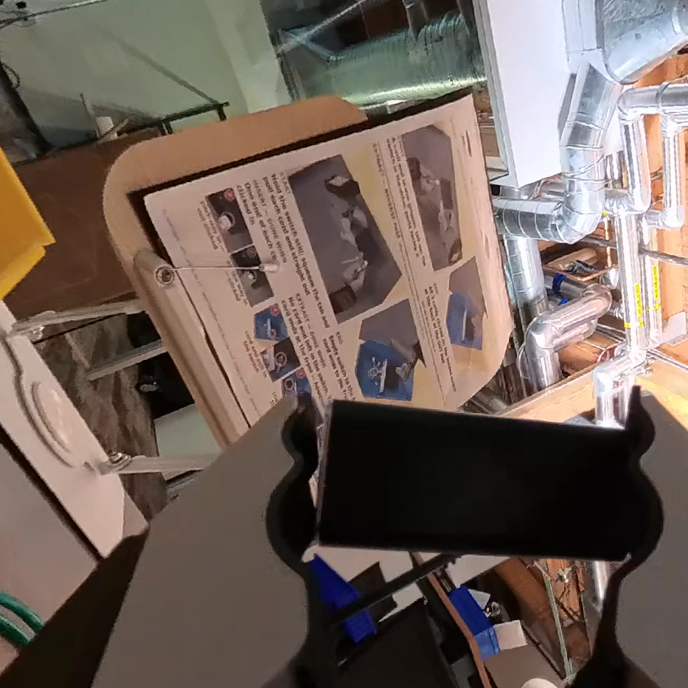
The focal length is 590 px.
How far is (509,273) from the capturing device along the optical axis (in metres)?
3.961

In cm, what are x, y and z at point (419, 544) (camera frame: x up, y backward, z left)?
(-4.0, -11.2, -1.5)

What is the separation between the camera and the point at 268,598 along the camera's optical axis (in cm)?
7.8

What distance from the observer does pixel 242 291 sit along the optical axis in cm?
48.9

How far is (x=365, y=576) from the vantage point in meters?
3.798

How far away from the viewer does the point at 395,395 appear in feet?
1.923

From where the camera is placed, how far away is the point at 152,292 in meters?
0.456

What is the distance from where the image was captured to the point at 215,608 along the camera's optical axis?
78 mm

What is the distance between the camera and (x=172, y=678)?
0.228 ft

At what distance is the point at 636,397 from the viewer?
0.375 feet
